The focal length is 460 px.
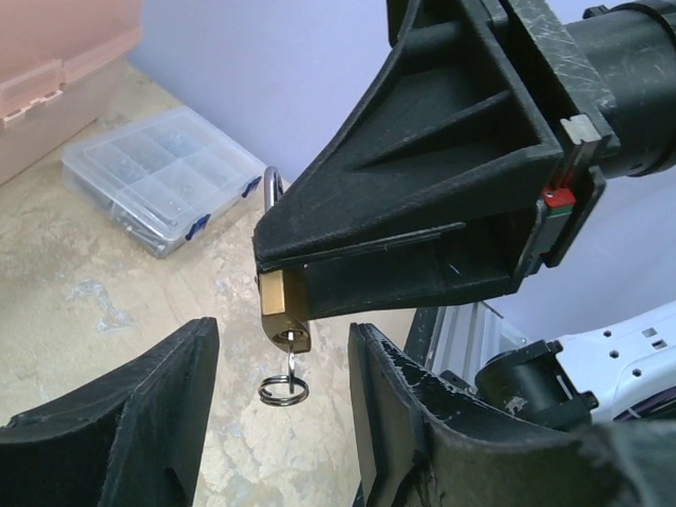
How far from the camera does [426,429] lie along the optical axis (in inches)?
2.62

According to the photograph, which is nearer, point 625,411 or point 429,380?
point 429,380

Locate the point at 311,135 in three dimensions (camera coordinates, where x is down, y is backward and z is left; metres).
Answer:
(-0.172, -0.666, 0.041)

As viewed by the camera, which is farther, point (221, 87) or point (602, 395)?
point (221, 87)

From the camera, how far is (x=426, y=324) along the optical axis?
23.64 inches

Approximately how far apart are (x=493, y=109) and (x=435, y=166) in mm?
21

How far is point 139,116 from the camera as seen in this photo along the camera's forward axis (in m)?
0.57

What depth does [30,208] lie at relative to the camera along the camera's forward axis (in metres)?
0.38

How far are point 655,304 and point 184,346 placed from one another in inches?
27.29

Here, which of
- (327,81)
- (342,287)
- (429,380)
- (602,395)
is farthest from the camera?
(327,81)

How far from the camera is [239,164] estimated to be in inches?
21.27

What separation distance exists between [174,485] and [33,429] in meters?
0.04

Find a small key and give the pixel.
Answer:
(292, 369)

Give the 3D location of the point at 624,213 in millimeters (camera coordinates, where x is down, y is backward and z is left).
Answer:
(-49, -587, -355)

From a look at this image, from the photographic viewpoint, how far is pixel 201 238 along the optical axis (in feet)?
1.57

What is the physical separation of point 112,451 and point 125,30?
48.8cm

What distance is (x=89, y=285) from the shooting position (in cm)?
36.7

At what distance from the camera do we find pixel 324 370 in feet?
1.47
